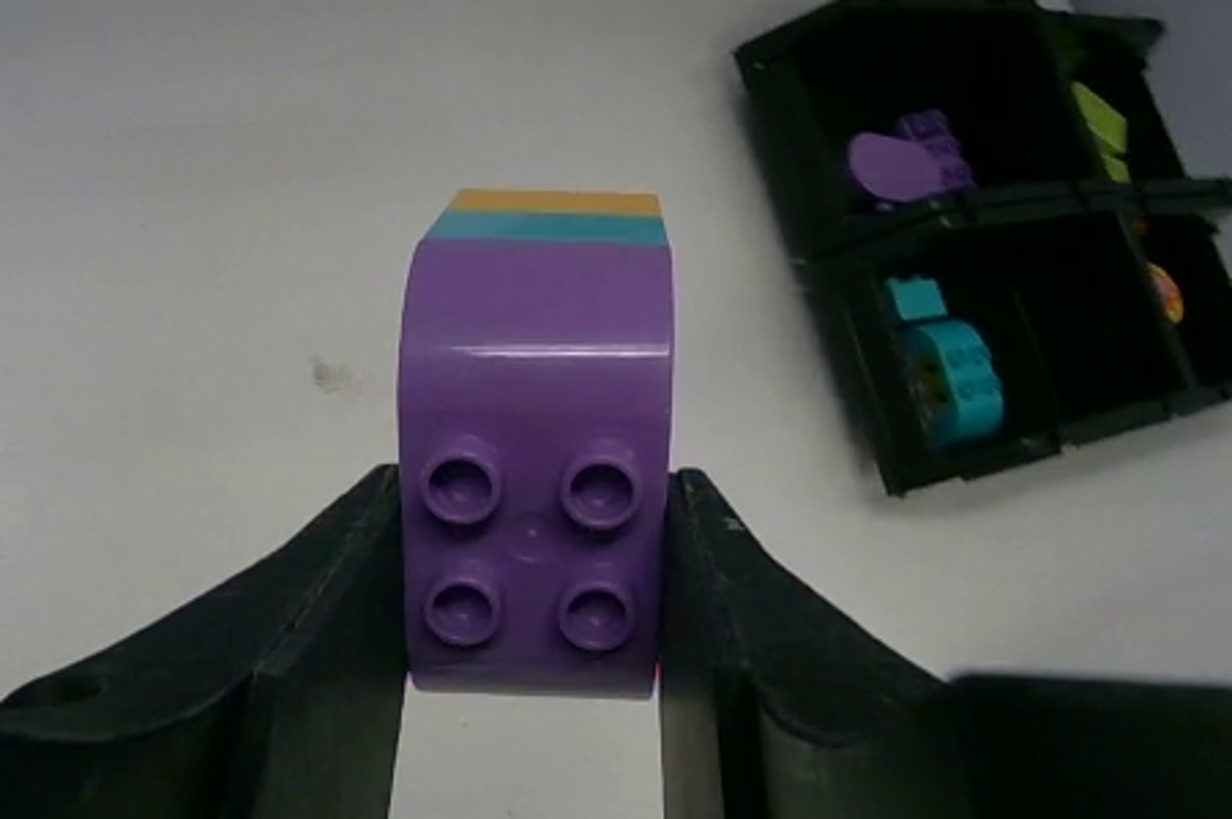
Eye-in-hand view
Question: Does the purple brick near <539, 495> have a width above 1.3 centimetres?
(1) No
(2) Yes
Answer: 2

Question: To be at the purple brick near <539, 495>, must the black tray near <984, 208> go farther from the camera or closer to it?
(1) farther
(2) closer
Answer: 2

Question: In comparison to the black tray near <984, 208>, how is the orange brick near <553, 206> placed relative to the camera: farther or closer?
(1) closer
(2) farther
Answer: 1

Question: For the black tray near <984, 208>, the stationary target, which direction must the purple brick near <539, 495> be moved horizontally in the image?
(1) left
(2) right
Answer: 2

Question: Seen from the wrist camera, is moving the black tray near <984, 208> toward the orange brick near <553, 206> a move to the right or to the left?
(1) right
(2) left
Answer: 2

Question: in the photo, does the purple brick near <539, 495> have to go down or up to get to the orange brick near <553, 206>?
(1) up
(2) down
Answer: 1

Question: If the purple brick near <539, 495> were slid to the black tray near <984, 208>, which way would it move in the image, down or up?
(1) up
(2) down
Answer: 1

